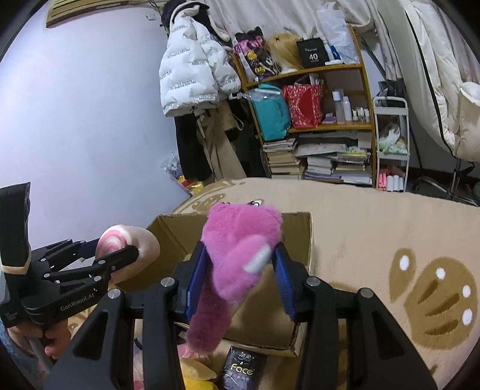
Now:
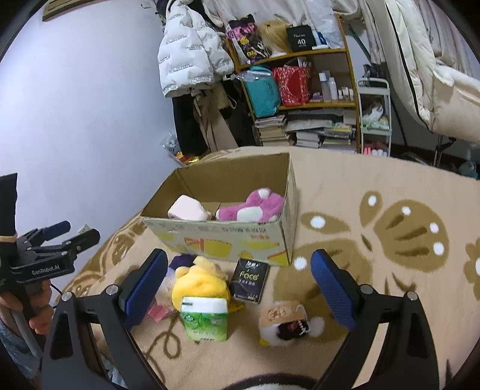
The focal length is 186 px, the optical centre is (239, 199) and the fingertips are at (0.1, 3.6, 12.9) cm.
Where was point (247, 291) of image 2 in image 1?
[240, 386]
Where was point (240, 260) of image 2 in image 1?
[233, 349]
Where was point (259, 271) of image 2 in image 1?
[255, 365]
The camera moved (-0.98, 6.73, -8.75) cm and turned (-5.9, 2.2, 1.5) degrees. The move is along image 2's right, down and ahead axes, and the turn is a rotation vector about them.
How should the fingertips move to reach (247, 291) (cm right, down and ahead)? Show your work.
In image 1: (240, 386)
Lens distortion: too large to triangulate
Depth by eye ≈ 23.1 cm
Right of the camera ≈ 1.1 cm
Down from the camera ≈ 12.6 cm
From the fingertips = (right, down, depth) − fingertips = (1.1, 12.6, 23.1) − (0.1, 3.6, 12.9) = (1.0, 9.0, 10.2) cm
Between the fingers? no
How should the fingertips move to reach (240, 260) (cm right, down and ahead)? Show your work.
In image 1: (233, 349)
Lens distortion: too large to triangulate
Depth by eye ≈ 27.0 cm
Right of the camera ≈ 0.2 cm
Down from the camera ≈ 9.4 cm
From the fingertips = (right, down, depth) − fingertips = (0.2, 9.4, 27.0) − (0.1, 3.6, 12.9) = (0.1, 5.8, 14.1) cm
Between the fingers? no
